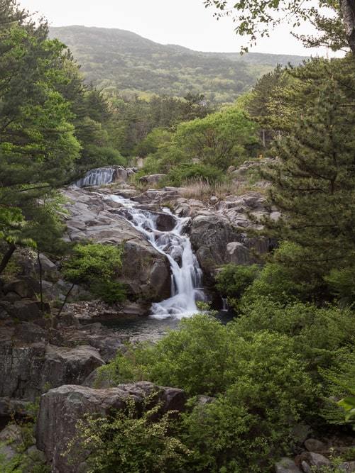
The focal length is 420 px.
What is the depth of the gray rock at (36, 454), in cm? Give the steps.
Endpoints: (23, 457), (45, 457)
Actual size ≈ 32.1 cm
Apparent size = 45 − 23 = 22 px
Distance from the camera = focal length × actual size / apparent size = 420 × 32.1 / 22 = 612.8 cm
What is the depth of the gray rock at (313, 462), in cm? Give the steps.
Endpoints: (299, 462), (330, 462)
Actual size ≈ 39.8 cm
Apparent size = 330 − 299 = 31 px
Distance from the camera = focal length × actual size / apparent size = 420 × 39.8 / 31 = 539.2 cm
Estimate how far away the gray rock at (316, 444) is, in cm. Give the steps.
Endpoints: (304, 444), (327, 446)
Actual size ≈ 32.9 cm
Apparent size = √((327 − 304)² + (446 − 444)²) = 23 px
Distance from the camera = focal length × actual size / apparent size = 420 × 32.9 / 23 = 600.8 cm
